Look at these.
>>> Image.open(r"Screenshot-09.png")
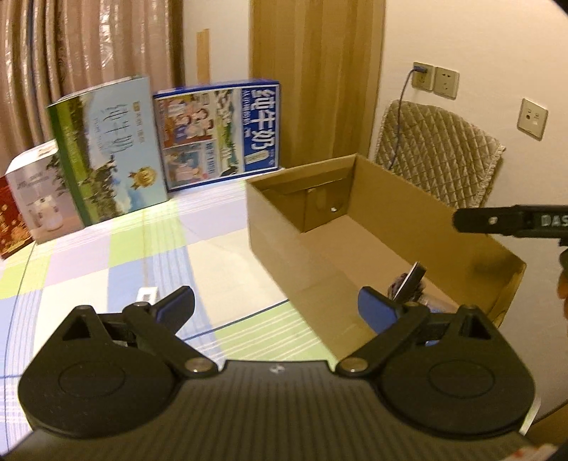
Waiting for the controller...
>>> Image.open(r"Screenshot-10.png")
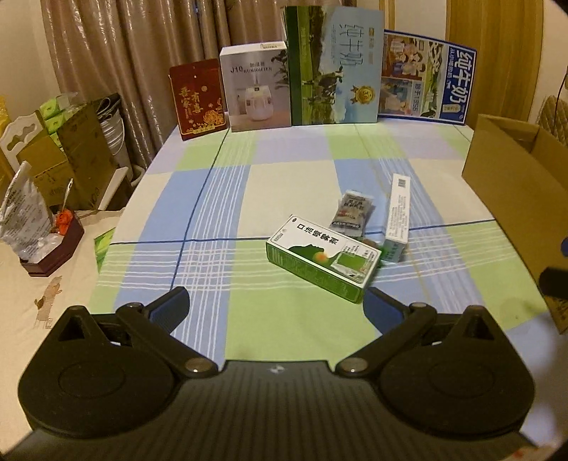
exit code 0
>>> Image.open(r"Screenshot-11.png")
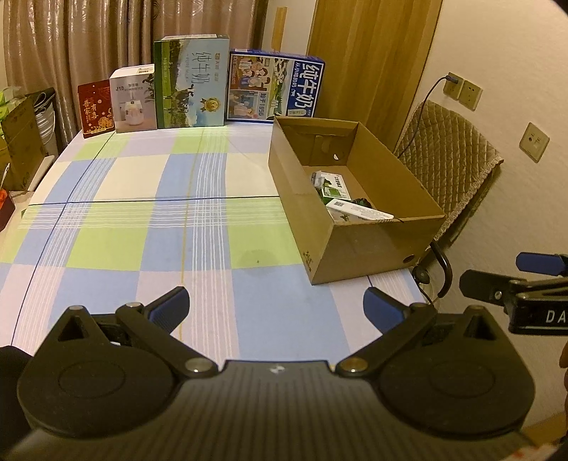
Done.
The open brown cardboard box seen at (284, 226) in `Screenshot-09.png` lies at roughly 289 mm from the camera.
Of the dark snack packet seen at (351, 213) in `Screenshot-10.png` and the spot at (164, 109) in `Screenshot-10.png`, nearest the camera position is the dark snack packet seen at (351, 213) in `Screenshot-10.png`.
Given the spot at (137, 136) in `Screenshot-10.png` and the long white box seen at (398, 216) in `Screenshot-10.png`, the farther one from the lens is the spot at (137, 136) in `Screenshot-10.png`.
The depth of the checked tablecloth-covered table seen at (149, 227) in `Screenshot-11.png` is 443 mm.
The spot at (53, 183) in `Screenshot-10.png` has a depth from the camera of 763 mm.
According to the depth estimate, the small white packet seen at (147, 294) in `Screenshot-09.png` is 304 mm from the camera.
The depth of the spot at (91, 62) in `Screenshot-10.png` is 1068 mm.
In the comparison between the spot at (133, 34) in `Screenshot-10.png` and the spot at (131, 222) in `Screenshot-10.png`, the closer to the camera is the spot at (131, 222) in `Screenshot-10.png`.
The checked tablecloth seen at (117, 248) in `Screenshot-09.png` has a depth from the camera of 423 mm.
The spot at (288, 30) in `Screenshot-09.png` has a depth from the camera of 564 mm.
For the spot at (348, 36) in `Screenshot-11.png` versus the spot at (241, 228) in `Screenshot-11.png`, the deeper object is the spot at (348, 36) in `Screenshot-11.png`.
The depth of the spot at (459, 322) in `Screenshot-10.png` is 71 mm.
